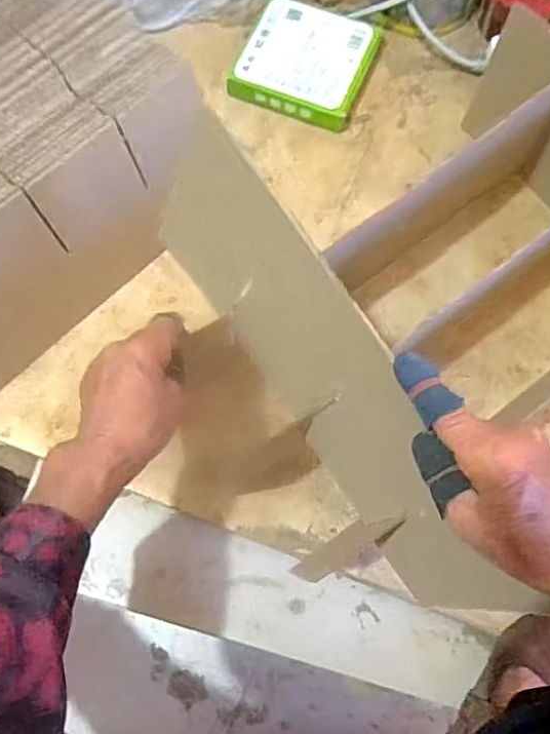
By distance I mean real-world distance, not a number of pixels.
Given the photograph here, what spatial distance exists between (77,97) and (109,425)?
31.9 cm

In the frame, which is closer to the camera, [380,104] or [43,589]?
[43,589]

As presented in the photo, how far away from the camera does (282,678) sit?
0.708 meters

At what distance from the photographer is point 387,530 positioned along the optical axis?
20.89 inches

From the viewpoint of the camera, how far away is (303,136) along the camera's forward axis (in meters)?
0.728

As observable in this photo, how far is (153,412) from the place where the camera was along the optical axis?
0.387 metres

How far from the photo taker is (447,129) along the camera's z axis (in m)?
0.744

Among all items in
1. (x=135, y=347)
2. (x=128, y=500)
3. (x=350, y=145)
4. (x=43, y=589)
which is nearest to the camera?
(x=43, y=589)

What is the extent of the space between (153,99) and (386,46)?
348mm

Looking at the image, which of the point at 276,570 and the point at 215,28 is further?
the point at 215,28

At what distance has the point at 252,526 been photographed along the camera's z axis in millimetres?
543

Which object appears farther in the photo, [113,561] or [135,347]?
[113,561]

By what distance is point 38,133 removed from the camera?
527 millimetres

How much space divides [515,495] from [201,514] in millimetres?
343

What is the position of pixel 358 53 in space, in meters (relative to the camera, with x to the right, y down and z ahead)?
(0.099, -0.359, 0.735)

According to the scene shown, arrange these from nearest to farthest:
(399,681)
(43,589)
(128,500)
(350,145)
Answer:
(43,589) → (399,681) → (128,500) → (350,145)

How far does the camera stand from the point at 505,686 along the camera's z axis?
1.502ft

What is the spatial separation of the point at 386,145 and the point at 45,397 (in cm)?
48.2

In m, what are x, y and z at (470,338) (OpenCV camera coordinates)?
(0.203, -0.026, 0.609)

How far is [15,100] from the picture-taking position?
542mm

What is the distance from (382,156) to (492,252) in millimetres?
174

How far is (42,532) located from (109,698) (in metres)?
0.536

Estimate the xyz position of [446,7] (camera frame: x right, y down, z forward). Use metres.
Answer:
(0.207, -0.424, 0.760)
